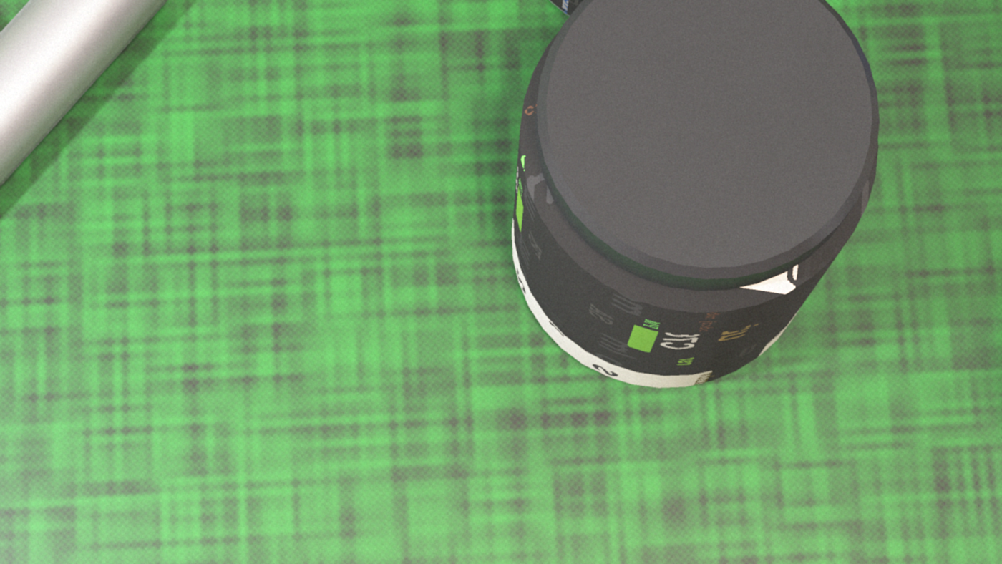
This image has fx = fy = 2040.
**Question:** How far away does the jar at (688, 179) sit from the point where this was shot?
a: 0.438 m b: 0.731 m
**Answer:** a

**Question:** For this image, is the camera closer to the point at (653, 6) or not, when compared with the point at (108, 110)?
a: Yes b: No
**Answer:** a

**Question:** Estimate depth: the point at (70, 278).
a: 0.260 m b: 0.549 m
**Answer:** b

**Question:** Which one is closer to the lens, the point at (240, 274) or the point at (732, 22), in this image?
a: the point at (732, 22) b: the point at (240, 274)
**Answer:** a

